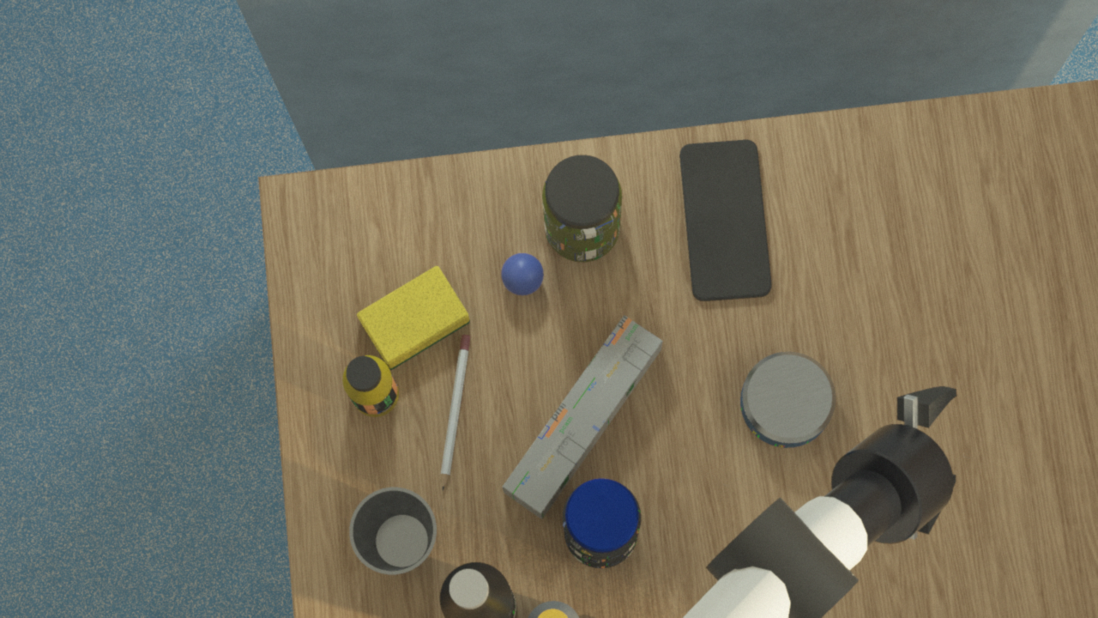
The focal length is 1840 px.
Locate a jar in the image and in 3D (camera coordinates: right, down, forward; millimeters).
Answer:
(601, 523), at (45, 182, 1558)

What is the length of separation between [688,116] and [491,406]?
73.4 cm

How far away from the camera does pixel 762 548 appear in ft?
4.197

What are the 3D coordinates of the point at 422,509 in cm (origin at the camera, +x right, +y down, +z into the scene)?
(-11.2, 17.8, 162.9)

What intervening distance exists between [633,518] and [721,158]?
38.7 cm

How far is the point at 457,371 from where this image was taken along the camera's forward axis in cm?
171.2

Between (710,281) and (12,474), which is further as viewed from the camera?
(12,474)

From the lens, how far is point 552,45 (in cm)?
203.9

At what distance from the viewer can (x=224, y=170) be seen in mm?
2720

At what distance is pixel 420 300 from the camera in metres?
1.706

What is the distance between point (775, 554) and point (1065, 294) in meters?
0.583

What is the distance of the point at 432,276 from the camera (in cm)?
171.1

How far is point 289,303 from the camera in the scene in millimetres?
1738

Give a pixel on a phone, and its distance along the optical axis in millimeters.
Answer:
(725, 221), 1739 millimeters

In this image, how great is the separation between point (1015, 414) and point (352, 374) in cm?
61.0

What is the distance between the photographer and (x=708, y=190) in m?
1.747

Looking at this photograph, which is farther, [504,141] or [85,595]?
[85,595]

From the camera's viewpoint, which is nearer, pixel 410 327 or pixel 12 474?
pixel 410 327

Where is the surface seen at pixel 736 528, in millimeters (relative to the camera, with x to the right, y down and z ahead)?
(171, 200, 1679)
